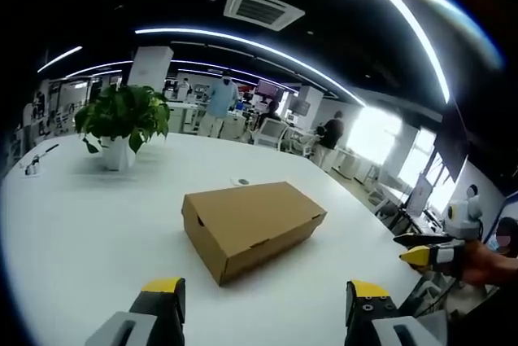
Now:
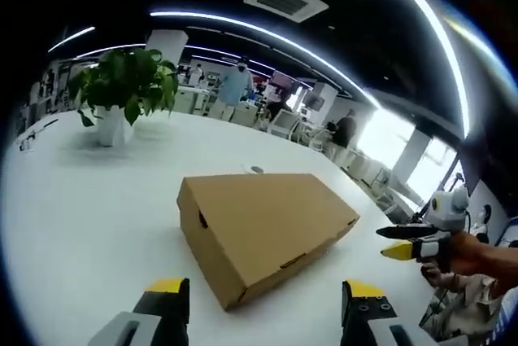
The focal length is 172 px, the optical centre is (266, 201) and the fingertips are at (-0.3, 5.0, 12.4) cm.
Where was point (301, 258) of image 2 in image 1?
[267, 242]
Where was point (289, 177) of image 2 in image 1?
[265, 187]
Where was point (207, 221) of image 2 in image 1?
[203, 221]
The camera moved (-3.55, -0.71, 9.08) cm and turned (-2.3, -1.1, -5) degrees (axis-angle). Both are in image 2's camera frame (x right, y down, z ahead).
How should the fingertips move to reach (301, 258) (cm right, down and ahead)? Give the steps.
Match in image 1: (267, 242)
Lens distortion: small
Corrected for the turn = (267, 242) rotated by (2.3, 1.1, 5) degrees = (267, 235)
Shift in x = 267 − 301 = -34 px
Pixels from centre = 267 − 266 = 1 px
Depth = (focal length × move right − pixels from centre × move ahead) ÷ shift = (172 × (-3.55) − 1 × 9.08) ÷ (-34) = (-610.6 − 9.08) ÷ (-34) = -619.68 ÷ (-34) = 18.2 cm
Right of the camera ≈ 3.9 cm
Down from the camera ≈ 6.3 cm
Offset = (right, down, depth) − fingertips = (3.9, 6.3, 18.2) − (-0.3, 5.0, 12.4) = (4.2, 1.3, 5.8) cm
Between the fingers? no
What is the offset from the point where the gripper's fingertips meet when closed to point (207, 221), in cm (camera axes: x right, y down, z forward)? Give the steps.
Match in image 1: (203, 221)
Lens distortion: too large to triangulate
Estimated depth ≈ 16.4 cm
Right of the camera ≈ -5.9 cm
Down from the camera ≈ 2.0 cm
Offset = (right, down, depth) − fingertips = (-5.9, 2.0, 16.4) − (-0.3, 5.0, 12.4) = (-5.6, -3.0, 4.0) cm
Between the fingers? no
